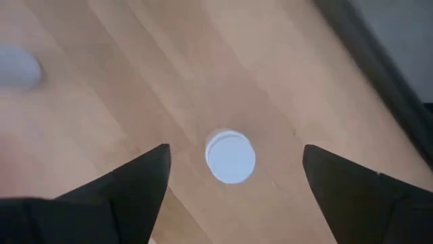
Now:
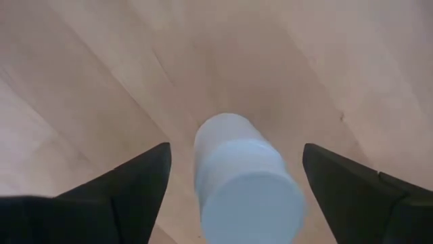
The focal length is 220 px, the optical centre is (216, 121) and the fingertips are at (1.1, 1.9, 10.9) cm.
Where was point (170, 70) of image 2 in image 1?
[193, 101]
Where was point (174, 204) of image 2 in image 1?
[189, 183]
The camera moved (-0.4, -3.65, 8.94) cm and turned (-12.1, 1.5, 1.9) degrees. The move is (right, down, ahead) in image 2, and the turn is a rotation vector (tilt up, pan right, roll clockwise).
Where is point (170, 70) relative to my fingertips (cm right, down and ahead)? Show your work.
Same point in image 1: (193, 101)
Lens distortion: small
Without the rotation = (193, 101) rotated by (12.1, -1.5, -1.9) degrees = (185, 53)
Disparity in y = 53 - 70 = -17 px
Pixels from centre = 53 - 121 = -68 px
Depth = (focal length · move down - pixels from centre · move ahead) / disparity = (220 · (-3.65) - (-68) · 8.94) / (-17) = (-803 - (-607.92)) / (-17) = -195.08 / (-17) = 11.5 cm
Right of the camera = (x - centre x) · depth / focal length = (170 - 216) · 11.5 / 220 = -2.4 cm
Down from the camera = (y - centre y) · depth / focal length = (70 - 121) · 11.5 / 220 = -2.7 cm
Offset = (right, down, depth) - fingertips = (-2.4, -2.7, 11.5) - (1.1, 1.9, 10.9) = (-3.5, -4.6, 0.6) cm
If I closed now, would that point be between the fingertips? no
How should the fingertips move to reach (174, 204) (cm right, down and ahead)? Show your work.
Same point in image 1: (189, 183)
Lens distortion: small
Without the rotation = (189, 183) rotated by (12.1, -1.5, -1.9) degrees = (185, 136)
Disparity in y = 136 - 204 = -68 px
Pixels from centre = 136 - 121 = 15 px
Depth = (focal length · move down - pixels from centre · move ahead) / disparity = (220 · (-3.65) - 15 · 8.94) / (-68) = (-803 - 134.1) / (-68) = -937.1 / (-68) = 13.8 cm
Right of the camera = (x - centre x) · depth / focal length = (174 - 216) · 13.8 / 220 = -2.6 cm
Down from the camera = (y - centre y) · depth / focal length = (204 - 121) · 13.8 / 220 = 5.2 cm
Offset = (right, down, depth) - fingertips = (-2.6, 5.2, 13.8) - (1.1, 1.9, 10.9) = (-3.7, 3.3, 2.9) cm
If I closed now, would that point be between the fingertips? no
